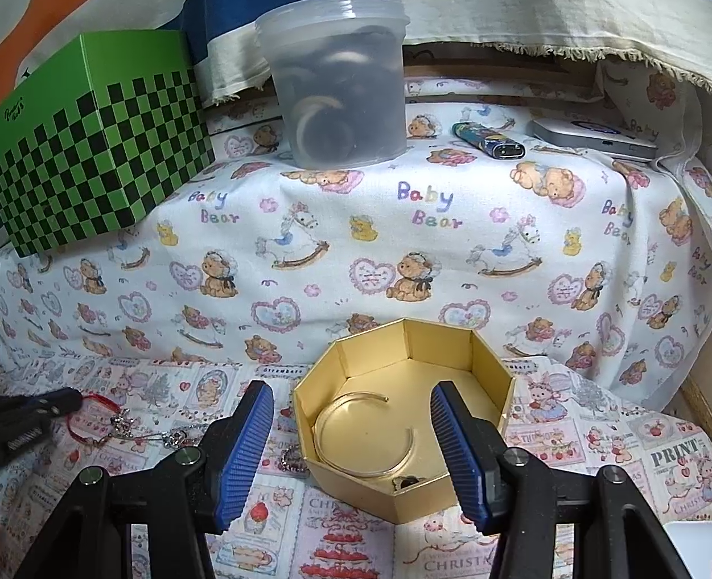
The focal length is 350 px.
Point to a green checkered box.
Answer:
(91, 140)

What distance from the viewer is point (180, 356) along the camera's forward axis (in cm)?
28.7

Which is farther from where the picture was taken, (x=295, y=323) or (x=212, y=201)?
(x=295, y=323)

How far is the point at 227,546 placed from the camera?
0.479 feet

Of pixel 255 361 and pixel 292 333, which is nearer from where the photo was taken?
pixel 292 333

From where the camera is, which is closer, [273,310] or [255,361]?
[273,310]

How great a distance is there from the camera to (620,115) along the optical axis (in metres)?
0.21

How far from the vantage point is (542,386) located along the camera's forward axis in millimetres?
222

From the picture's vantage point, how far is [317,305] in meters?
0.24

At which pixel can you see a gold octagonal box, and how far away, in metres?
(489,368), 0.198 metres

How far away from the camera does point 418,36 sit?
21.1 centimetres

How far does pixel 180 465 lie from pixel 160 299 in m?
0.22

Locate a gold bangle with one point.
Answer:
(369,434)

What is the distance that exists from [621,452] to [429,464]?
0.14 meters

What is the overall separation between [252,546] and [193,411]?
0.398 feet

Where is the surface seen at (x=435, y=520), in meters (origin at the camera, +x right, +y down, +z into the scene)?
(0.042, 0.121, 0.151)

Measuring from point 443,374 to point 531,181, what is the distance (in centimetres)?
14.1

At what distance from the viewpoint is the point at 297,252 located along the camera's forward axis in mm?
216

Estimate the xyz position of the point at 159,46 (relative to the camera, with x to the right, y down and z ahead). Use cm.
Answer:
(-14.7, -18.5, 18.5)

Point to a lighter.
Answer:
(489, 140)

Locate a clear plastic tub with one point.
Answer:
[342, 84]

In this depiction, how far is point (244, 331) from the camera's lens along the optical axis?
0.26 metres
